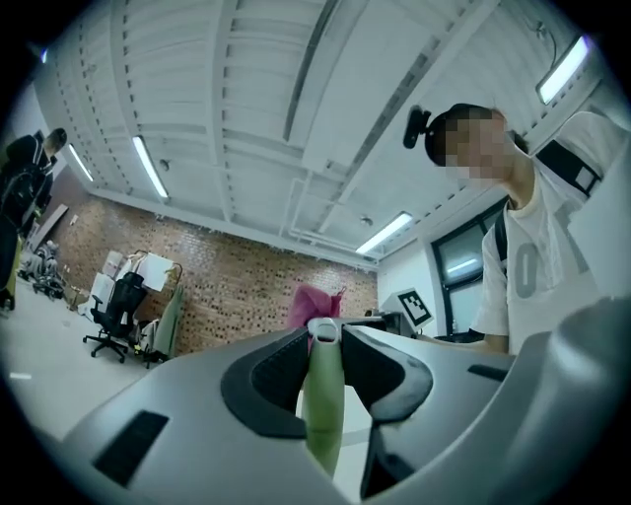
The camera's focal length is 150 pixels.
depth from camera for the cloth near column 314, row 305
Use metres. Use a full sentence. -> In this image, the depth of the cloth near column 314, row 305 is roughly 0.20 m.
